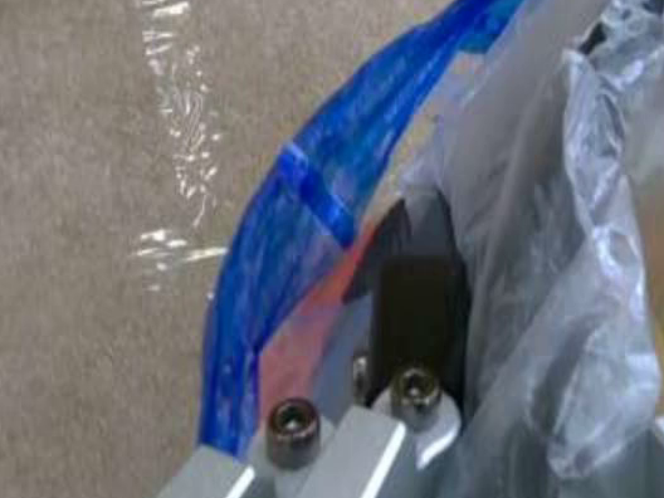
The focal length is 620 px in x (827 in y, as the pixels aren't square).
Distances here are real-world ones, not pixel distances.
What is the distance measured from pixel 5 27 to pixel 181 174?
0.133m

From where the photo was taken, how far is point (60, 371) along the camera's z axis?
394 millimetres

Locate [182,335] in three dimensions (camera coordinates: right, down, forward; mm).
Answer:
(-97, 43, 426)

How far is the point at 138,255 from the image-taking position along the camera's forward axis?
16.96 inches

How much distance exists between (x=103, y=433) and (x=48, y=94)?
0.176 m

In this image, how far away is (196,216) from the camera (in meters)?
0.453

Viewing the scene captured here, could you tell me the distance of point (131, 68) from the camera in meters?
0.468

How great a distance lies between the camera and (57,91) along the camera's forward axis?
1.452 ft

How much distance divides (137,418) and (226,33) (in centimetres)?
23.7

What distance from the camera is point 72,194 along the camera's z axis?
1.398ft

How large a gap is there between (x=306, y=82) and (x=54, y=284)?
226mm

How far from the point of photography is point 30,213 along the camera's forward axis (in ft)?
1.356

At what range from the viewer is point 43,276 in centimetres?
40.6

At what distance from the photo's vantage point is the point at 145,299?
1.387ft

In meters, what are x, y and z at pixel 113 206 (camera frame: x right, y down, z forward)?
(-0.144, -0.021, 0.434)

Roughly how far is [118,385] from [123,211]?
89 mm

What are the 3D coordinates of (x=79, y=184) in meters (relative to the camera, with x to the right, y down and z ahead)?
(-0.164, -0.032, 0.430)
